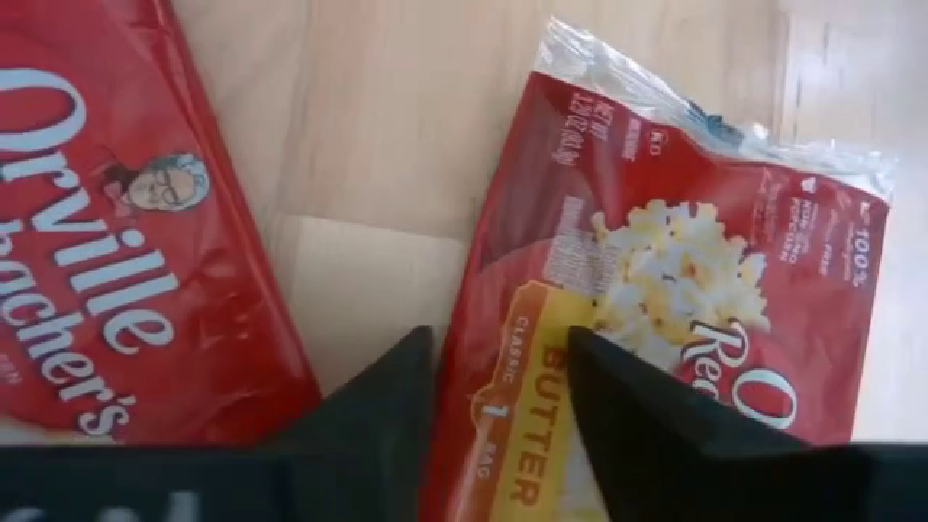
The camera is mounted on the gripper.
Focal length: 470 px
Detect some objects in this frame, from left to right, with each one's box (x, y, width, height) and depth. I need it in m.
1. red popcorn bag: [0, 0, 320, 444]; 0.082 m
2. red popcorn bag: [422, 20, 471, 502]; 0.114 m

